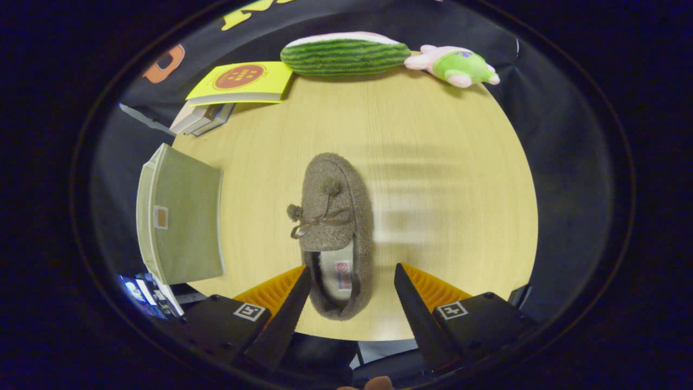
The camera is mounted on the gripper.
Find the distance between the wooden table at (433,162) and the camera.
[a] 36 centimetres
[b] 51 centimetres
[c] 25 centimetres
c
i need the depth for the brown fuzzy slipper at (335,233)
[a] 32 centimetres
[b] 56 centimetres
[c] 98 centimetres
[d] 18 centimetres
d
Does the camera see the point at (438,275) from a shorter distance than the point at (284,250)?
[a] No
[b] Yes
b
what's the real distance the brown fuzzy slipper at (335,233) to the wooden table at (433,162)
[a] 41 centimetres
[b] 19 centimetres
b
How long would a straight line from the point at (228,118) to the point at (438,275) be?
[a] 116 centimetres
[b] 65 centimetres
b
Any idea how far the point at (425,230) is from the point at (284,164)?
[a] 26 centimetres
[b] 42 centimetres
a
How far is the point at (284,164) from where the picture was taken?
[a] 76 centimetres
[b] 48 centimetres
[c] 18 centimetres
[d] 30 centimetres
d
How far is the point at (284,250) from the point at (368,215)?
[a] 15 centimetres
[b] 5 centimetres
[c] 9 centimetres
a
